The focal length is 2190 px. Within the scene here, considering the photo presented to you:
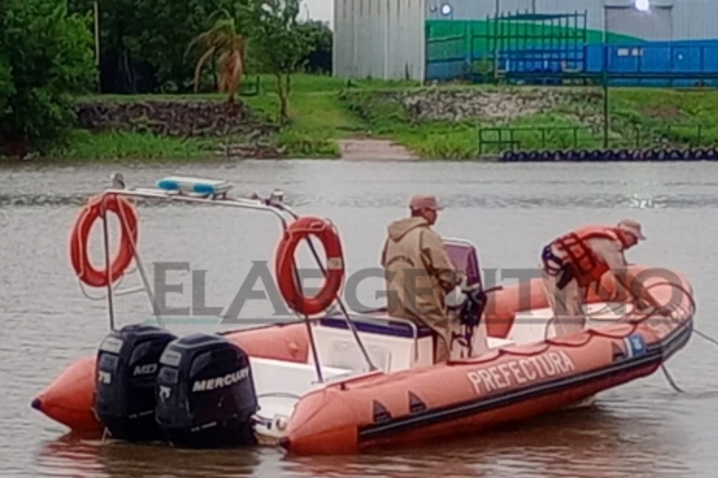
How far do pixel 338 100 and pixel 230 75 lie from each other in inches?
163

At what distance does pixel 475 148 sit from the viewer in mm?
61050

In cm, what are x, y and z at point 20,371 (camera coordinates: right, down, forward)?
(-261, 102, 1694)

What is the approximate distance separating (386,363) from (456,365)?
68 cm

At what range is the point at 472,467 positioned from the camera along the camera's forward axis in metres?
12.9

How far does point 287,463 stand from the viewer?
12783 mm

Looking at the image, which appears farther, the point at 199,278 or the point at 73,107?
the point at 73,107

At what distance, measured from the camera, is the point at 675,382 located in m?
16.7

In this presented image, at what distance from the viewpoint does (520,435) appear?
14.1m

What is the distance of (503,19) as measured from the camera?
69.4 m

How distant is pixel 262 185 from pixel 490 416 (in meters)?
32.0

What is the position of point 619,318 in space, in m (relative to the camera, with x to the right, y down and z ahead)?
(1.82, 0.56, 15.26)

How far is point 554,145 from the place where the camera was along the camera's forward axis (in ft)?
203

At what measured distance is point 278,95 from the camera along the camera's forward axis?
6809 centimetres

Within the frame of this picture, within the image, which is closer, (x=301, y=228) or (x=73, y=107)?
(x=301, y=228)

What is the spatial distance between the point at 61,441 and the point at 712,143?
50290 millimetres

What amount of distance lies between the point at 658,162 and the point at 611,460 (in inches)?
1806

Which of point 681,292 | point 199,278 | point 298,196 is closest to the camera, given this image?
point 681,292

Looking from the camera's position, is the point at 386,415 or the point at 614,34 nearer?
the point at 386,415

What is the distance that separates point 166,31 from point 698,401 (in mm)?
56941

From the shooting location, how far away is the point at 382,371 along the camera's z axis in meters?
13.8

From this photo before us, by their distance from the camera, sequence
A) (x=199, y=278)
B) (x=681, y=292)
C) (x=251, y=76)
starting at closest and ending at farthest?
1. (x=681, y=292)
2. (x=199, y=278)
3. (x=251, y=76)

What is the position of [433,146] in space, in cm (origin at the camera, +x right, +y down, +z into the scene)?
(208, -258, 6130)
